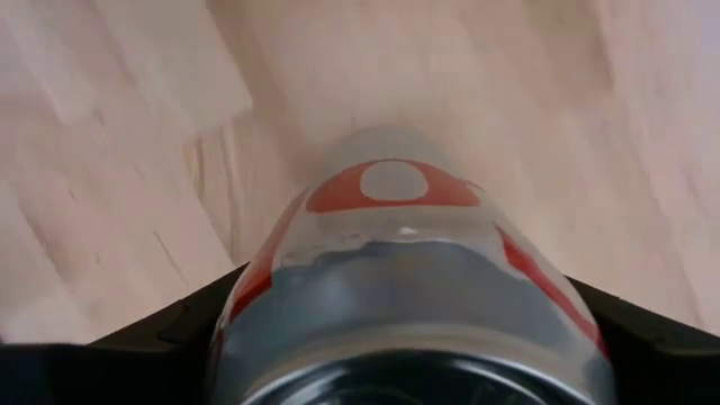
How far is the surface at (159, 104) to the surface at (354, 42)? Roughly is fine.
About 9 centimeters
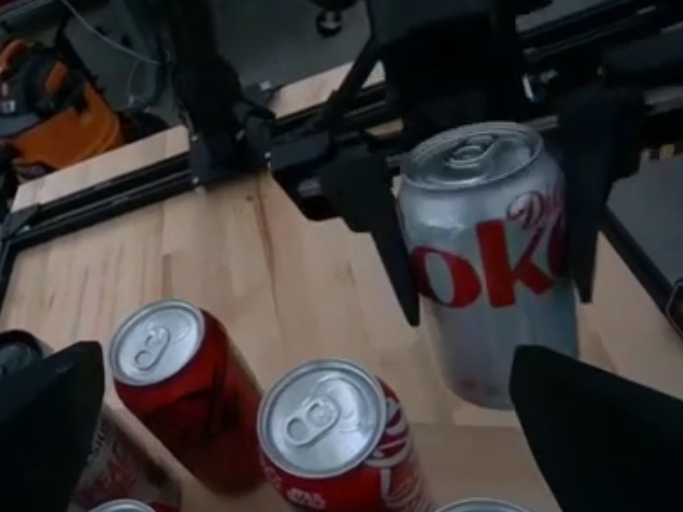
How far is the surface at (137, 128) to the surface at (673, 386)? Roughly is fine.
About 235 centimeters
